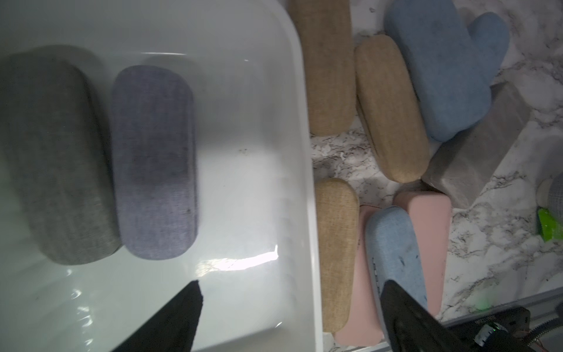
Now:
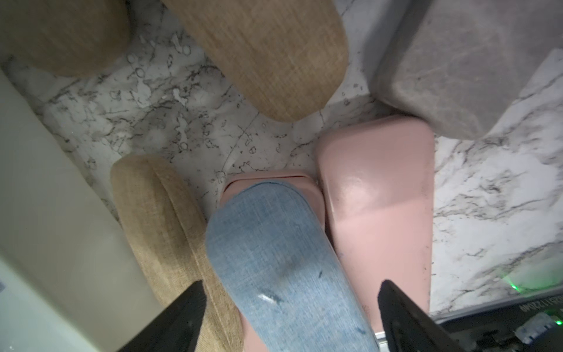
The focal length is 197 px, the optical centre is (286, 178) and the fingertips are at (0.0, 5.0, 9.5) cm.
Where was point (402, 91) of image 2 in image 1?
[444, 182]
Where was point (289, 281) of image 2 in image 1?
[407, 255]
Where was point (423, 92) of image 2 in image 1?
[452, 185]
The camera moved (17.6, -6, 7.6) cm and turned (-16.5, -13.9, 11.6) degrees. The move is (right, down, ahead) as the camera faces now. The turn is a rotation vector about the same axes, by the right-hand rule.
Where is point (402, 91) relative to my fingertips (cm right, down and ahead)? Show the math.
Match in image 1: (444, 182)
Lens distortion: small
Corrected for the turn = (444, 182) rotated by (16.5, 13.9, -11.6) degrees = (551, 65)
Parallax in x = 551 - 402 = 149 px
Pixels from centre = 551 - 286 = 265 px
Depth = (focal length · move right - pixels from centre · move ahead) / parallax = (197 · 17.6 - 265 · 7.6) / 149 = (3467.2 - 2014) / 149 = 1453.2 / 149 = 9.8 cm
Right of the camera ≈ 5.8 cm
Down from the camera ≈ -4.1 cm
From the fingertips = (right, down, depth) - fingertips = (5.8, -4.1, 9.8) - (0.0, 5.0, 9.5) = (5.8, -9.1, 0.3) cm
Would closing now pinch that exact spot? no
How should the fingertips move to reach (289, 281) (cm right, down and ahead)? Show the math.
Match in image 1: (407, 255)
Lens distortion: small
Corrected for the turn = (407, 255) rotated by (16.5, 13.9, -11.6) degrees = (486, 170)
Parallax in x = 486 - 289 = 197 px
Pixels from centre = 486 - 286 = 200 px
Depth = (focal length · move right - pixels from centre · move ahead) / parallax = (197 · 17.6 - 200 · 7.6) / 197 = (3467.2 - 1520) / 197 = 1947.2 / 197 = 9.9 cm
Right of the camera ≈ 0.1 cm
Down from the camera ≈ 4.8 cm
From the fingertips = (right, down, depth) - fingertips = (0.1, 4.8, 9.9) - (0.0, 5.0, 9.5) = (0.1, -0.2, 0.4) cm
Would closing now pinch that exact spot? yes
